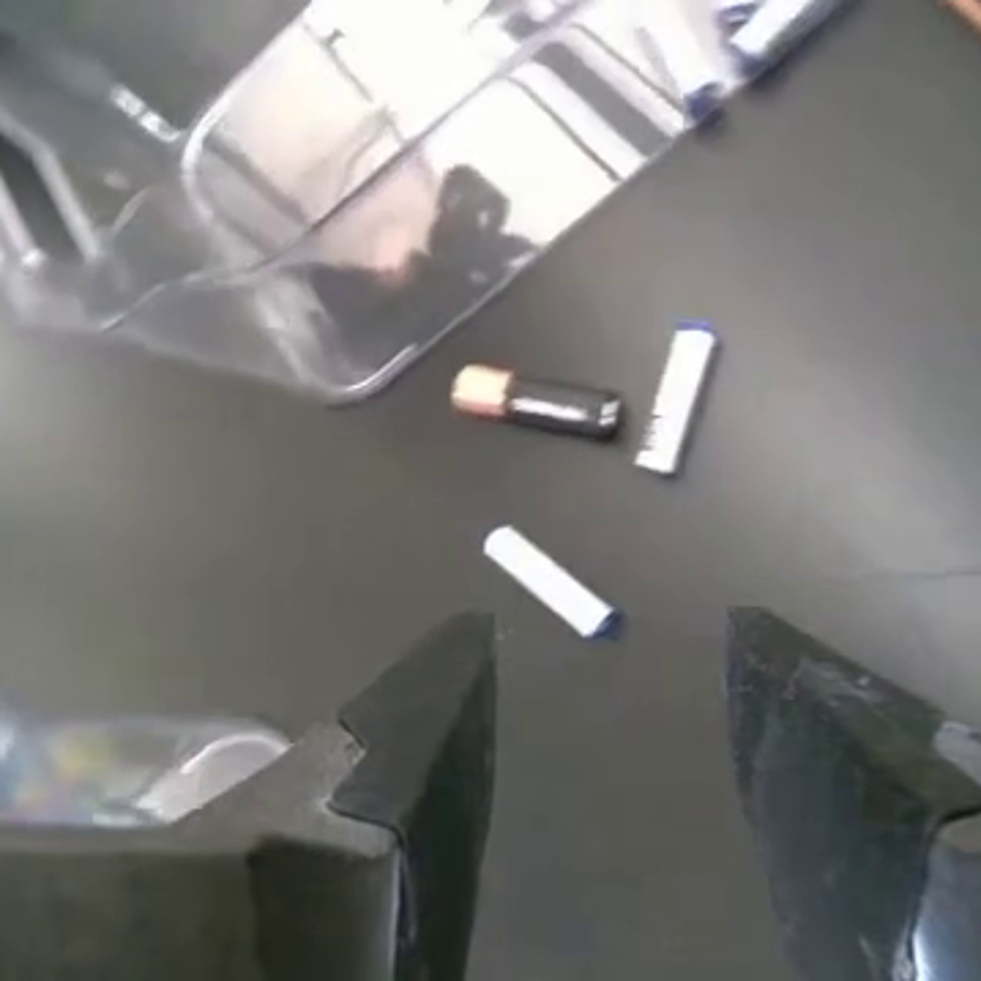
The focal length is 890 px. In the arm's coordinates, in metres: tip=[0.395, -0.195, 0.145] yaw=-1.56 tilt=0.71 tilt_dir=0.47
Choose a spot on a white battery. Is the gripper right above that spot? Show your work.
White battery: at (536, 572)
Spot straight below the gripper: (746, 694)
Gap right in the picture: about -0.055 m
Gap up in the picture: about 0.035 m
Picture right, in the arm's axes = (cos(yaw), sin(yaw)) = (cos(-1.56), sin(-1.56)) = (0.011, -1.000)
Picture up, in the arm's axes = (-sin(yaw), cos(yaw)) = (1.000, 0.011)
Move = gap right * picture right + gap up * picture up = -0.055 * (0.011, -1.000) + 0.035 * (1.000, 0.011) = (0.034, 0.055) m
New position = tip + move = (0.395, -0.195) + (0.034, 0.055) = (0.429, -0.140) m
Distance to move = sqrt(0.034^2 + 0.055^2) = 0.065 m
Lined up (within 0.02 m)? 0.065 >= 0.02, so no
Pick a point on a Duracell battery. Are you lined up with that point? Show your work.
Duracell battery: at (558, 408)
Spot straight below the gripper: (746, 694)
Gap right in the picture: about -0.046 m
Gap up in the picture: about 0.083 m
Picture right, in the arm's axes = (cos(yaw), sin(yaw)) = (cos(-1.56), sin(-1.56)) = (0.011, -1.000)
Picture up, in the arm's axes = (-sin(yaw), cos(yaw)) = (1.000, 0.011)
Move = gap right * picture right + gap up * picture up = -0.046 * (0.011, -1.000) + 0.083 * (1.000, 0.011) = (0.082, 0.047) m
New position = tip + move = (0.395, -0.195) + (0.082, 0.047) = (0.477, -0.148) m
Distance to move = sqrt(0.082^2 + 0.047^2) = 0.095 m
Lined up (within 0.02 m)? 0.095 >= 0.02, so no
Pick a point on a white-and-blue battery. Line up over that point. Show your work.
White-and-blue battery: at (766, 50)
Spot straight below the gripper: (746, 694)
Gap right in the picture: about 0.021 m
Gap up in the picture: about 0.184 m
Picture right, in the arm's axes = (cos(yaw), sin(yaw)) = (cos(-1.56), sin(-1.56)) = (0.011, -1.000)
Picture up, in the arm's axes = (-sin(yaw), cos(yaw)) = (1.000, 0.011)
Move = gap right * picture right + gap up * picture up = 0.021 * (0.011, -1.000) + 0.184 * (1.000, 0.011) = (0.184, -0.019) m
New position = tip + move = (0.395, -0.195) + (0.184, -0.019) = (0.579, -0.214) m
Distance to move = sqrt(0.184^2 + (-0.019)^2) = 0.185 m
Lined up before moving (within 0.02 m)? 0.185 >= 0.02, so no
